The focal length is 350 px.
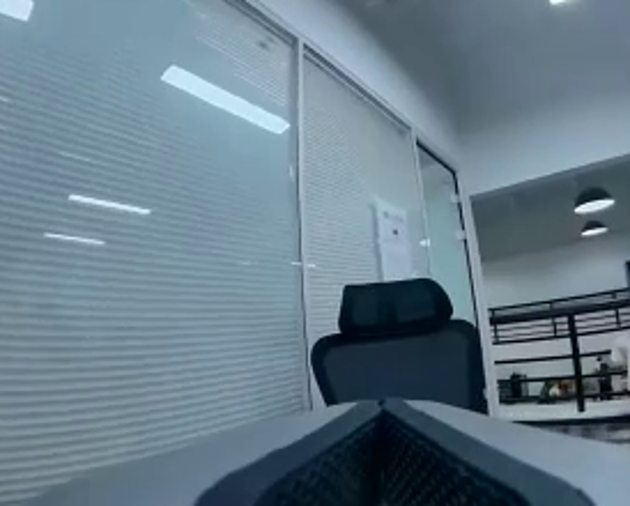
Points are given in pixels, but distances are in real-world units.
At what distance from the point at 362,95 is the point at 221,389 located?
1615 mm

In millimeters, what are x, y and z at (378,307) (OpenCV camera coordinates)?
(186, 163, 1014)

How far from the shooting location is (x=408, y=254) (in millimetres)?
1836

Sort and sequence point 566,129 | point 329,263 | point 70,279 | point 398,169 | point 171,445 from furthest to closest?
point 566,129 > point 398,169 > point 329,263 > point 171,445 > point 70,279

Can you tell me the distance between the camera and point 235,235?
106.7 cm

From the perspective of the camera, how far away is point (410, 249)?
1875 millimetres

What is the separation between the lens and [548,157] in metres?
2.450

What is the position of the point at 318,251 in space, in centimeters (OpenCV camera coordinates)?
(1.2, -0.4, 132.1)

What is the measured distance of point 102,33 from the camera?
805 millimetres

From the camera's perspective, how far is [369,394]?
91.6 centimetres

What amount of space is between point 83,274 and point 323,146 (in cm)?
104.9

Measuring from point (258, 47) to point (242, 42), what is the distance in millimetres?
82

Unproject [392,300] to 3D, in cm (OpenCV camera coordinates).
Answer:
(23.0, 14.6, 102.6)

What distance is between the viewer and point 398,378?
94.1 centimetres

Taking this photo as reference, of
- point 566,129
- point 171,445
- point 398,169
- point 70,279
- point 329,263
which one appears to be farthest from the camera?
point 566,129

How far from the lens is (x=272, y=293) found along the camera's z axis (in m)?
1.135

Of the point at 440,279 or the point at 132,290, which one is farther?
the point at 440,279

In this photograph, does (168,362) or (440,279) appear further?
(440,279)

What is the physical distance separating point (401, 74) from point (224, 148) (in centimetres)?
180.8

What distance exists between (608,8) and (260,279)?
3.753 meters

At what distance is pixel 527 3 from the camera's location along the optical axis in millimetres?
2170

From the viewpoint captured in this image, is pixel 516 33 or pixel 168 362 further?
pixel 516 33

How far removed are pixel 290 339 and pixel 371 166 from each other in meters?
1.001
